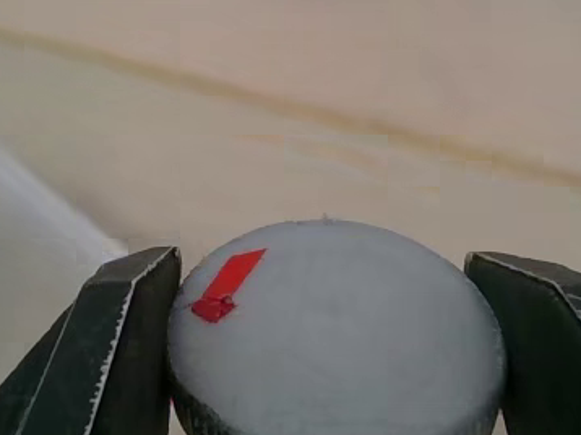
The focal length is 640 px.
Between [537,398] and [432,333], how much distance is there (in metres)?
0.015

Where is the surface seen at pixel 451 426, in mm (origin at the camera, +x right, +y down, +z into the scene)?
(19, 24, 74)

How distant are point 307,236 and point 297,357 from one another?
0.080 feet

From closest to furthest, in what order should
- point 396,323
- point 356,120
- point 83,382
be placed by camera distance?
point 83,382 → point 396,323 → point 356,120

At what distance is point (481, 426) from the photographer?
0.077 m

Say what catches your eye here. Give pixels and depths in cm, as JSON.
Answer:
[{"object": "round grey ribbed lid", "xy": [336, 361], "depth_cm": 7.8}]

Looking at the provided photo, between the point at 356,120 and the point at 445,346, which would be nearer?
the point at 445,346

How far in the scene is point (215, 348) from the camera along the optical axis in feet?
0.270

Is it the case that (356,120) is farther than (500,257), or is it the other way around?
(356,120)

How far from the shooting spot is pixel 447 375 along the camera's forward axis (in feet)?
0.259

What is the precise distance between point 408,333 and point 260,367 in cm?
2.0

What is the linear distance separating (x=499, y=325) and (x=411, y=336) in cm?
1.6

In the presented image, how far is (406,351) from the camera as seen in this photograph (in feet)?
0.264

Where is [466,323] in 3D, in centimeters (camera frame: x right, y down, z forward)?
(2.4, 1.4, 8.7)

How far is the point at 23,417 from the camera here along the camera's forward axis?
6.1 cm

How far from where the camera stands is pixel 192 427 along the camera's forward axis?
7.8cm

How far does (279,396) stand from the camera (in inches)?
2.93

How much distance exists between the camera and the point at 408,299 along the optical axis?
8.8 centimetres
